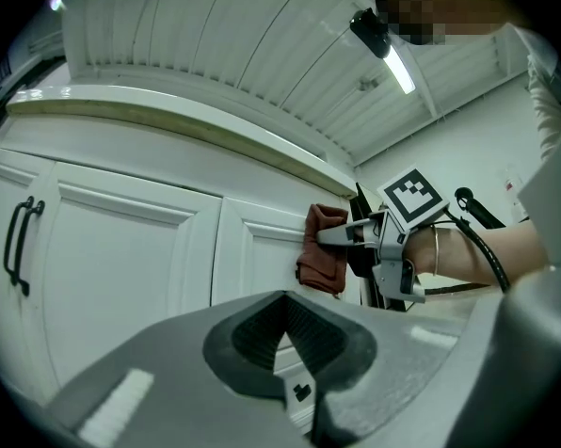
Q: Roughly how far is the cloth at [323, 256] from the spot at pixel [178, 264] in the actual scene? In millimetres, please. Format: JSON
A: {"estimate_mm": 205}
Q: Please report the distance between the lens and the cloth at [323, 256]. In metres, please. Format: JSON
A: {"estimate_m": 0.220}
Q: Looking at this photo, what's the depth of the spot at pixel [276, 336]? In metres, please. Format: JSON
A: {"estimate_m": 0.091}
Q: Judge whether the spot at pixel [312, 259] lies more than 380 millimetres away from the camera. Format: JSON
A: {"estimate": false}
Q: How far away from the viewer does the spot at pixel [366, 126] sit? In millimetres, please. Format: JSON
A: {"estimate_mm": 1987}
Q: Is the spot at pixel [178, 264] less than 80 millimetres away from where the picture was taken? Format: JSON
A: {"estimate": false}
